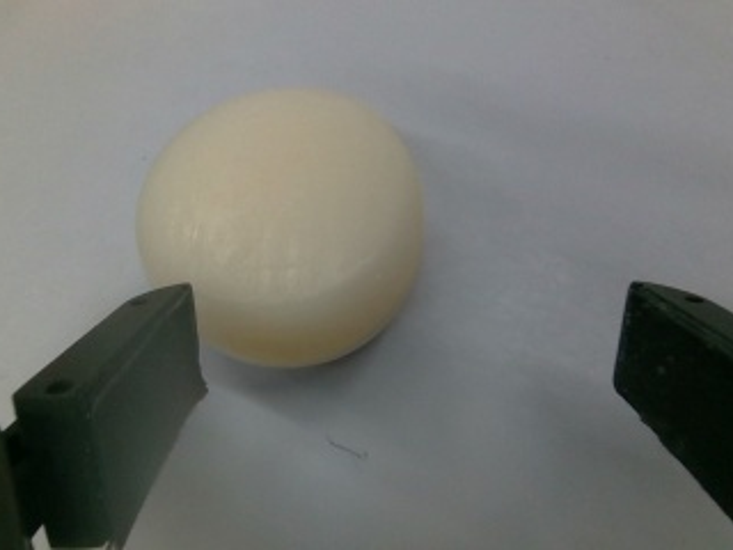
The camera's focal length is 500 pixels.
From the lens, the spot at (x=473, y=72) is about 17 centimetres away.
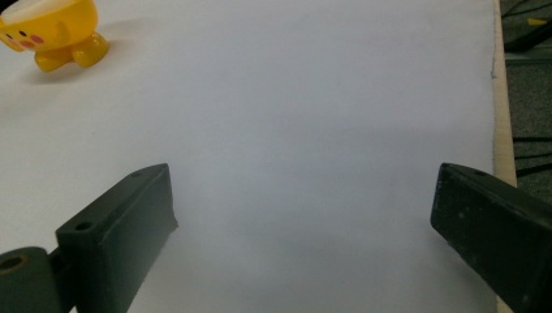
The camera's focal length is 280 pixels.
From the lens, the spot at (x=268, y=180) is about 14 centimetres away.
